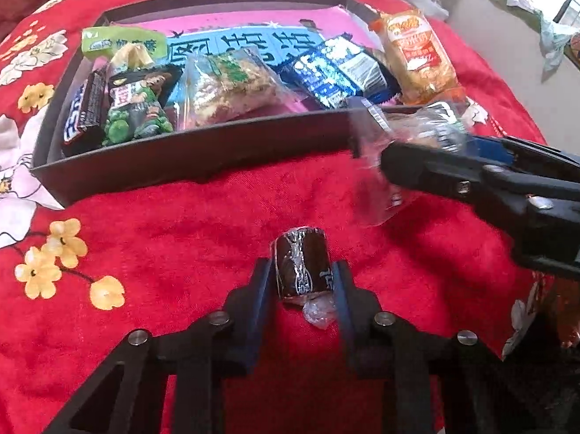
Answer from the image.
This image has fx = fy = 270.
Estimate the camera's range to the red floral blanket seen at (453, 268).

0.145m

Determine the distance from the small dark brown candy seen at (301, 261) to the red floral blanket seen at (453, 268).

0.100m

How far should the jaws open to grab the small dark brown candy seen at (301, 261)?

0.024m

